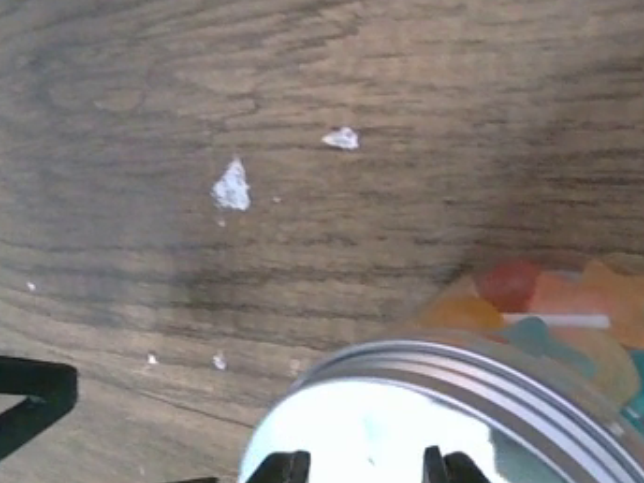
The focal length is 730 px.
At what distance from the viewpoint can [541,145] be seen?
6.06 inches

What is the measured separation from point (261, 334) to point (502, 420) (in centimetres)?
12.9

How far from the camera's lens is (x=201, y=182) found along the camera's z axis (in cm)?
21.9

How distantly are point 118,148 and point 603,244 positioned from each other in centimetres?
15.4

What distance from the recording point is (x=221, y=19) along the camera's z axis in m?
0.20

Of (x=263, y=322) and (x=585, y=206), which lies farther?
(x=263, y=322)

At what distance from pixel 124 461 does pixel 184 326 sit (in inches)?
3.14

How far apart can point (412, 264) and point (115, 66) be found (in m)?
0.12

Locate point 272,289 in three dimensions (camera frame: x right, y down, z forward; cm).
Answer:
(-1.4, 1.4, 21.4)

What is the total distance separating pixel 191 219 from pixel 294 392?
0.11 meters

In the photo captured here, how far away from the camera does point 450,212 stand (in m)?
0.17

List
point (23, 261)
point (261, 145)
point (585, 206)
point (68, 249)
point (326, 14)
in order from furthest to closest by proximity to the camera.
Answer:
point (23, 261)
point (68, 249)
point (261, 145)
point (326, 14)
point (585, 206)

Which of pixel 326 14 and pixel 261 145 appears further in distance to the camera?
pixel 261 145

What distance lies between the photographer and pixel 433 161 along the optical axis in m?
0.17

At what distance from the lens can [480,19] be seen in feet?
0.51

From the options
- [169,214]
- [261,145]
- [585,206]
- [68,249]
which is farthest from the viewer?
[68,249]

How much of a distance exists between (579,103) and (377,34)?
5.0cm

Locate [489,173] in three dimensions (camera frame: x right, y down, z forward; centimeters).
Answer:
(3.8, -1.5, 16.3)

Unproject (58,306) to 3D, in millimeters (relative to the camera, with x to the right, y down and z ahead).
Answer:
(-101, 25, 284)

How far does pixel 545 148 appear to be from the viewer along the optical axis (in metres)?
0.15

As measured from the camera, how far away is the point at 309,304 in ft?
0.68

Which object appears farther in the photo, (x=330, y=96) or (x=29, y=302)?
(x=29, y=302)

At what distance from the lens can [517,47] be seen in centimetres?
15.1
